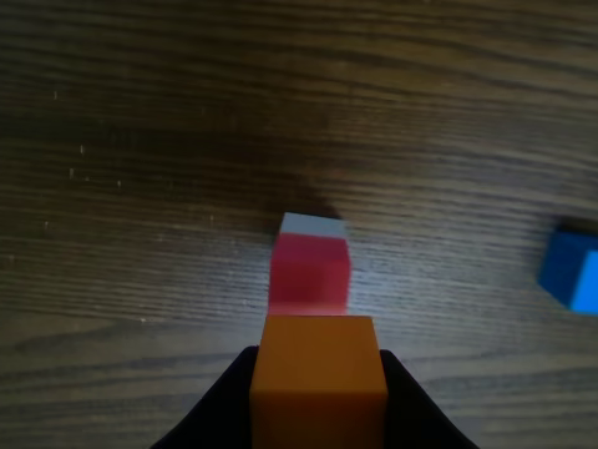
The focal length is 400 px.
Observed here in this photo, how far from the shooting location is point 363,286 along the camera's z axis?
18.2cm

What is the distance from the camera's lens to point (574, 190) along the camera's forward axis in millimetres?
167

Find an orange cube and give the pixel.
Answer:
[318,359]

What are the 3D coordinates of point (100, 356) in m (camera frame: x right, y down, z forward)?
(-0.096, 0.064, 0.198)

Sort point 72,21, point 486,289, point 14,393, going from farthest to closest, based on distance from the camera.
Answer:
point 14,393
point 486,289
point 72,21

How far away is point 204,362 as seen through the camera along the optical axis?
0.197 meters

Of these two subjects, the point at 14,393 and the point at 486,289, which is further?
the point at 14,393

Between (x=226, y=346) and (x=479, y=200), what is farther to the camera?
(x=226, y=346)

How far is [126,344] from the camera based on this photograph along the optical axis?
0.196 m

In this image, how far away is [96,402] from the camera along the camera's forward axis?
0.206 metres

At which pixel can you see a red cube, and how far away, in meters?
(310, 271), 0.128 meters

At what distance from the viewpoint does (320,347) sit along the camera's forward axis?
0.090 m

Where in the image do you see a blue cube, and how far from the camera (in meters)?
(597,277), 0.150 meters

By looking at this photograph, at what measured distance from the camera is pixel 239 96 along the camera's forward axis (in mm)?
163

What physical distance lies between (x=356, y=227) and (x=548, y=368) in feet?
0.389

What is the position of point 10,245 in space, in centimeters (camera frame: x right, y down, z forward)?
(-12.9, 0.9, 18.4)

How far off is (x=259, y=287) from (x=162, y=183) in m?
0.062

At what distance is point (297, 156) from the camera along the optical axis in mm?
168

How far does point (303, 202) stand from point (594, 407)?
17.9cm

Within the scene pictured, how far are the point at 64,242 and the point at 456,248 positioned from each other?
0.175m
